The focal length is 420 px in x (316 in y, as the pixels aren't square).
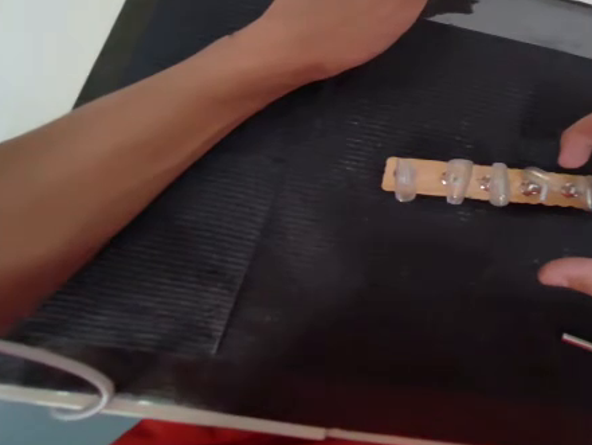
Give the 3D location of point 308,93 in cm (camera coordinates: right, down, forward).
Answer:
(0.2, -8.7, 22.1)

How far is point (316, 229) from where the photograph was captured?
237mm

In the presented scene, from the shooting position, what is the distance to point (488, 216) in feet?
0.708

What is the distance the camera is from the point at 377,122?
217 millimetres

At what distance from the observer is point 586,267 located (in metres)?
0.151

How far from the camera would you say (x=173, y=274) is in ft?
0.840

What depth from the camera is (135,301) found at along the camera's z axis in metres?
0.265

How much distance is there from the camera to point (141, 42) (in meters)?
0.235

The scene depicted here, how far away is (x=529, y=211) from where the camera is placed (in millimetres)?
209

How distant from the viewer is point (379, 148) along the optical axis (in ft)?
0.722
